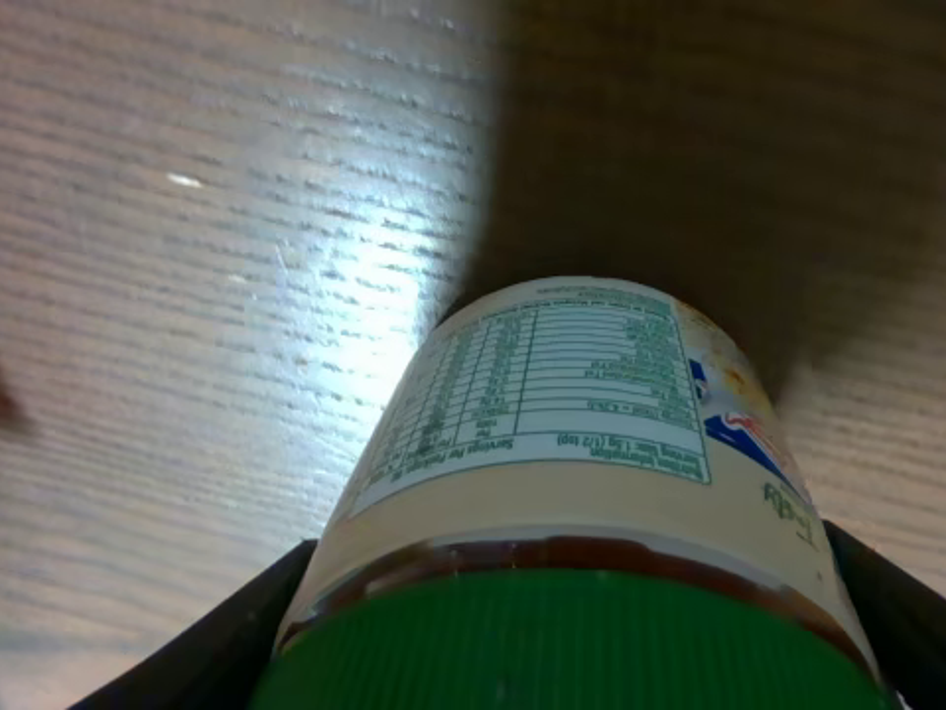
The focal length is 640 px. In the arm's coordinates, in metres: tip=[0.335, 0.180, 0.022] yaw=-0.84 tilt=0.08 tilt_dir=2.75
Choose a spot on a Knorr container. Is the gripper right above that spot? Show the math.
Knorr container: pixel (570, 561)
Where the gripper would land: (566, 456)
Gap right in the picture ≈ 0.003 m
Gap up in the picture ≈ 0.031 m (measured parallel to the ground, though from here the point appears below the landing spot)
Picture right, in the arm's axes = (cos(yaw), sin(yaw)) = (cos(-0.84), sin(-0.84)) = (0.667, -0.745)
Picture up, in the arm's axes = (-sin(yaw), cos(yaw)) = (0.745, 0.667)
Move = gap right · picture right + gap up · picture up = 0.003 · (0.667, -0.745) + 0.031 · (0.745, 0.667) = (0.025, 0.018) m
Target = tip + move = (0.335, 0.180) + (0.025, 0.018) = (0.360, 0.198) m
Distance to move = √(0.025² + 0.018²) = 0.031 m
Lined up (within 0.02 m)? 0.031 ≥ 0.02, so no
